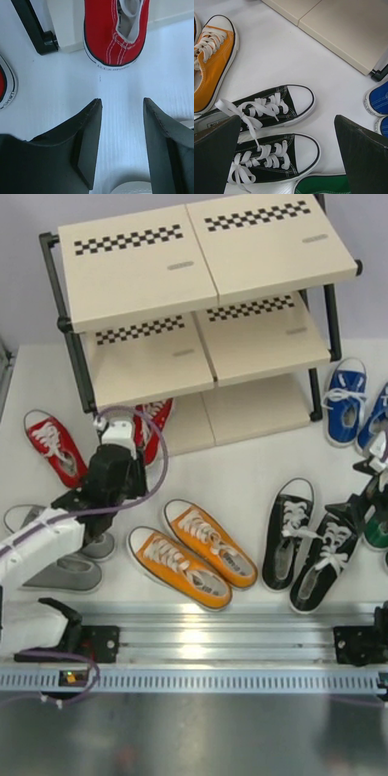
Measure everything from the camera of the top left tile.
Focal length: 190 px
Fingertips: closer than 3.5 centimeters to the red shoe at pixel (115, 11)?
nope
